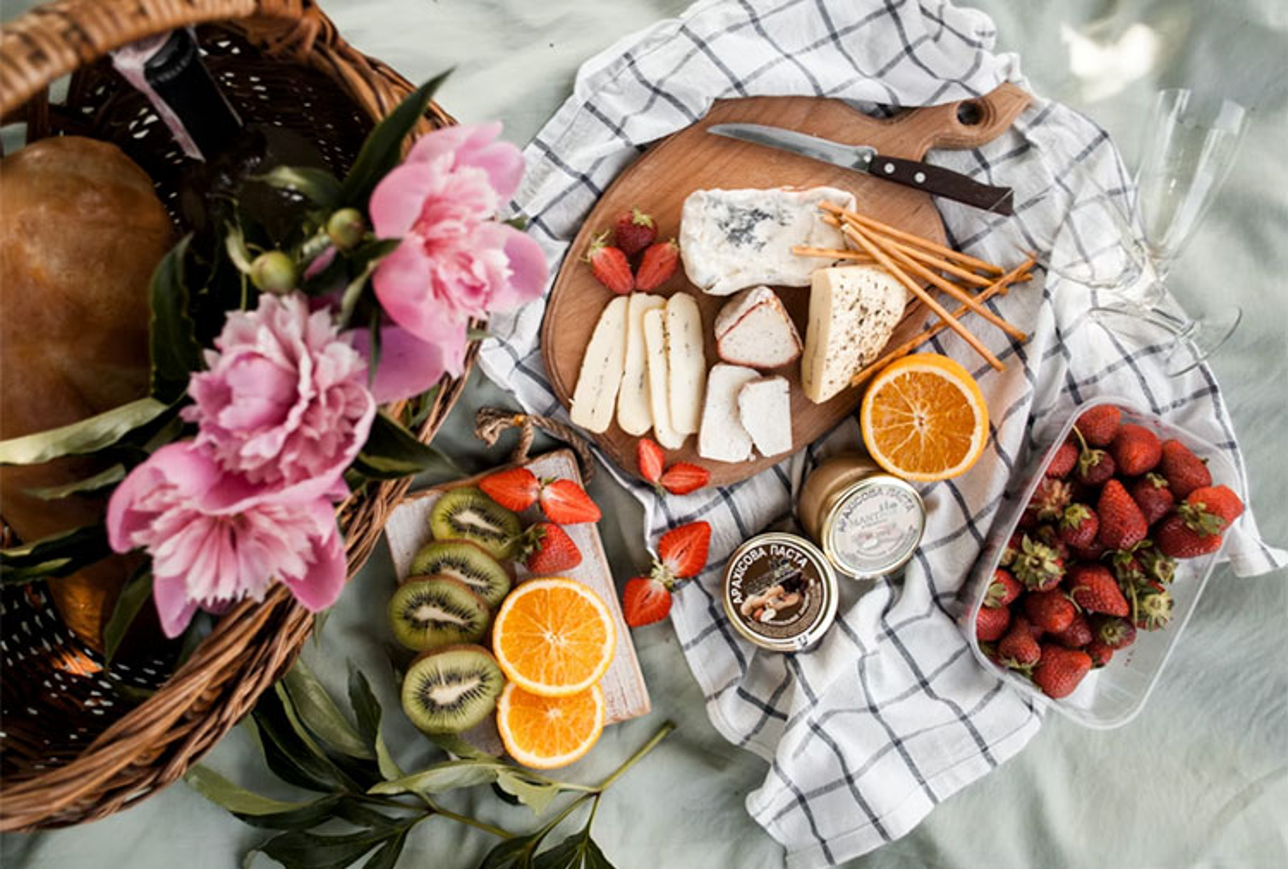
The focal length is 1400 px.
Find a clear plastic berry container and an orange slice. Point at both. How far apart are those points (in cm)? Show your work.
Clear plastic berry container: pixel (1148, 648), depth ≈ 83.8 cm
Orange slice: pixel (924, 418), depth ≈ 81.8 cm
Gap in the image plane ≈ 19.5 cm
Depth gap = 83.8 − 81.8 = 2.0 cm
Distance = √(gap in the image plane² + depth gap²) = √(19.5² + 2.0²) = 19.6 cm
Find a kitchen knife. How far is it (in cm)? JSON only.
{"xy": [873, 165], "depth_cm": 82.9}
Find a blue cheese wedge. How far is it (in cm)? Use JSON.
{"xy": [756, 236], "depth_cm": 81.3}
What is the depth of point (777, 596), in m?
0.836
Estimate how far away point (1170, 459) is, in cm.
82.7
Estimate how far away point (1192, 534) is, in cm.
80.6
